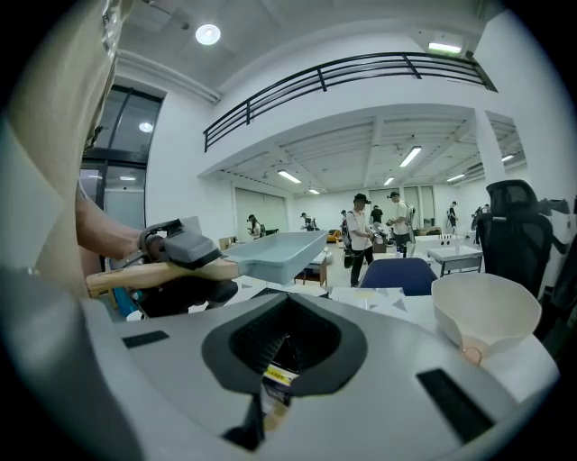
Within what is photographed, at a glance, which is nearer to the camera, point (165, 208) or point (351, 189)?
point (165, 208)

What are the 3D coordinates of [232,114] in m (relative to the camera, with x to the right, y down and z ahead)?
(-1.271, -2.552, 2.409)

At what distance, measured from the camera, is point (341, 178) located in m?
4.72

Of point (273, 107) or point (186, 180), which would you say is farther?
point (186, 180)

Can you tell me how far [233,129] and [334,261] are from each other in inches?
163.87

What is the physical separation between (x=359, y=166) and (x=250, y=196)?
3646 millimetres

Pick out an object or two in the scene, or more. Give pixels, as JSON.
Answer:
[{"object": "pan", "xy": [279, 252]}]

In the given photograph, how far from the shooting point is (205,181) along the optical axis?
10.010 ft

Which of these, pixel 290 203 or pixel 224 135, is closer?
pixel 224 135

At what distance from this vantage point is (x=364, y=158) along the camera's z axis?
3.08m

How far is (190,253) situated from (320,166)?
13.564ft

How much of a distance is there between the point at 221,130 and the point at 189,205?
6.240ft

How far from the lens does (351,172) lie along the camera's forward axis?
4114 mm

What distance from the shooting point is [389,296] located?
0.38m

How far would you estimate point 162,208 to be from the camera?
7.171ft

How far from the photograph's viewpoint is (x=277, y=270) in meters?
0.18

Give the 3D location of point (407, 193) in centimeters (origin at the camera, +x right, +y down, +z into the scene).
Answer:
(464.5, -135.4, 420.9)

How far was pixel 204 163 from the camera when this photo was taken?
2.73 metres
